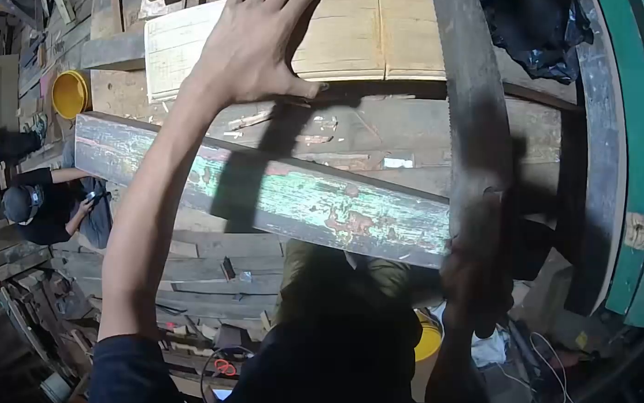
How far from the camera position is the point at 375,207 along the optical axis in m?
0.397

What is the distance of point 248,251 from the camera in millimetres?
1432

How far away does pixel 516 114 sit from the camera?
38.5cm

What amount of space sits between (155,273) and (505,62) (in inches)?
18.67

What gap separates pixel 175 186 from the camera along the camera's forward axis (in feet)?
0.809

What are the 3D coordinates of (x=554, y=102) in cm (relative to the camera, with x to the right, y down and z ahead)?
(33.6, -12.9, 28.4)

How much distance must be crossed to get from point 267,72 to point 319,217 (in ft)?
0.730

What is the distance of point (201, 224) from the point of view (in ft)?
1.558

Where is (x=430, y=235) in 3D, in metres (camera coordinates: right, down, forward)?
(0.166, 0.055, 0.412)

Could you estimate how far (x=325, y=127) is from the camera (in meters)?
0.410

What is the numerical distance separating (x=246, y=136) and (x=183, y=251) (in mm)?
1290

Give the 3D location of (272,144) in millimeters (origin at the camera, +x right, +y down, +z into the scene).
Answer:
(-76, -87, 426)

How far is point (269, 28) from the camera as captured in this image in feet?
0.702

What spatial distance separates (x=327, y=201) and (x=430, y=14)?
0.275 m

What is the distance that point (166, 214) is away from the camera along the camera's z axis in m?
0.248

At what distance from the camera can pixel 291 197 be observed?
39.6 cm

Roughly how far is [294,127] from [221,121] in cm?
11.7
